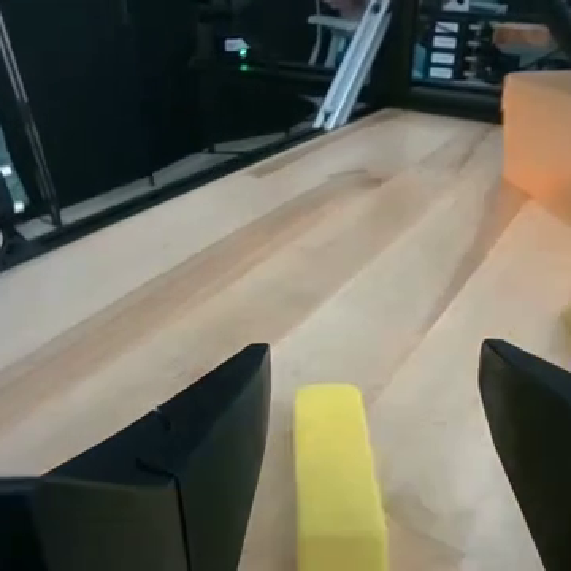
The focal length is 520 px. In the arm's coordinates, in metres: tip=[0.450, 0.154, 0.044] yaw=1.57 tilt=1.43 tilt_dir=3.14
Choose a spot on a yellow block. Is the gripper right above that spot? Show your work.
Yellow block: at (340, 473)
Going straight down, the gripper lands at: (378, 497)
Error right in the picture ~ -0.009 m
Error up in the picture ~ 0.007 m
Picture right, in the arm's axes = (cos(yaw), sin(yaw)) = (cos(1.57), sin(1.57)) = (0.001, 1.000)
Picture up, in the arm's axes = (-sin(yaw), cos(yaw)) = (-1.000, 0.001)
Move = error right * picture right + error up * picture up = -0.009 * (0.001, 1.000) + 0.007 * (-1.000, 0.001) = (-0.007, -0.009) m
Goal = tip + move = (0.450, 0.154) + (-0.007, -0.009) = (0.443, 0.145) m
Distance to move = sqrt((-0.007)**2 + (-0.009)**2) = 0.011 m
Lined up (within 0.02 m)? 0.011 < 0.02, so yes
